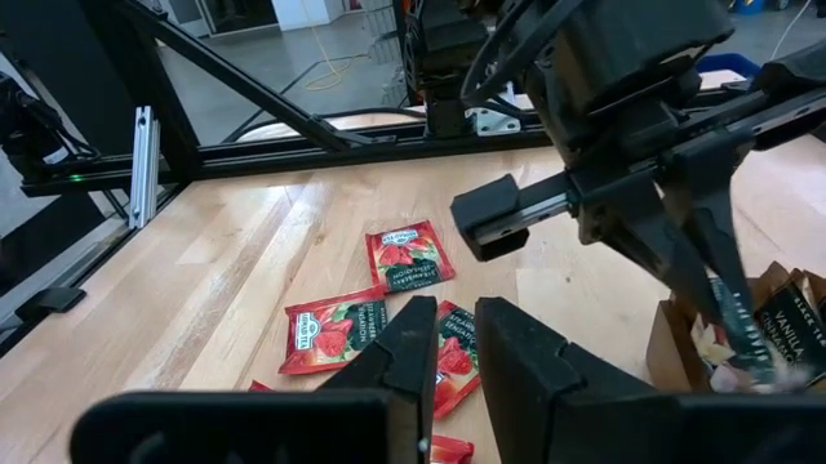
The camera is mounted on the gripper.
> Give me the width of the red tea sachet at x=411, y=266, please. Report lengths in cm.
6.2 cm
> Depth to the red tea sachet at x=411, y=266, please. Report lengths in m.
0.340 m
